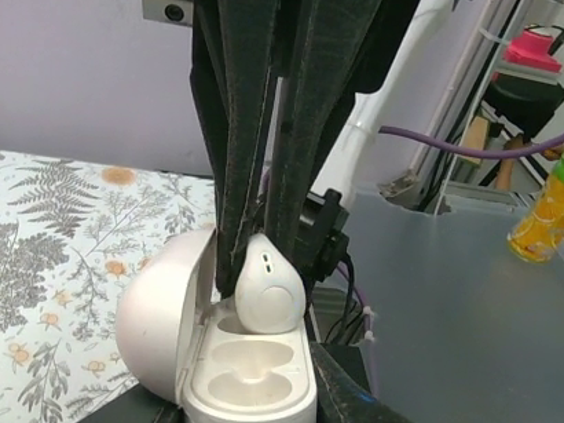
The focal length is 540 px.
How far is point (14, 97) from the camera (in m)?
0.667
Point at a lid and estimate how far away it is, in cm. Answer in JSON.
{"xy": [164, 303], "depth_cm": 9.1}
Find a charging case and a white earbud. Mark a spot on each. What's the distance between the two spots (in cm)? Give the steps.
Charging case: at (244, 389), depth ≈ 9.3 cm
White earbud: at (271, 296), depth ≈ 11.8 cm
Gap across the image ≈ 1.6 cm
Depth gap = 11.8 - 9.3 = 2.5 cm
Distance = √(gap across the image² + depth gap²) = √(1.6² + 2.5²) = 3.0 cm
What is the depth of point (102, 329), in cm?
49.3
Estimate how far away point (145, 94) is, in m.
0.686
